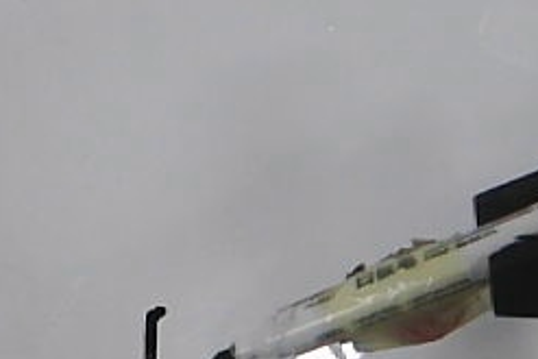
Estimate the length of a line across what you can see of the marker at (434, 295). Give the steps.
Physical size ≈ 2.6 cm
Edges: (413, 246), (450, 332)
Size in the image = √((450 - 413)² + (332 - 246)²) = 94 px
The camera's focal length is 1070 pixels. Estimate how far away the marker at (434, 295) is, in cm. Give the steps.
Depth = focal length × physical size / size in the image = 1070 × 2.6 / 94 = 29.6 cm
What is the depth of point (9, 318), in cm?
28.7
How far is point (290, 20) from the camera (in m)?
0.374
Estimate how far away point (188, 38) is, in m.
0.346
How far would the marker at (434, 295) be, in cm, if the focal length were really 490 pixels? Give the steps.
Depth = focal length × physical size / size in the image = 490 × 2.6 / 94 = 13.6 cm
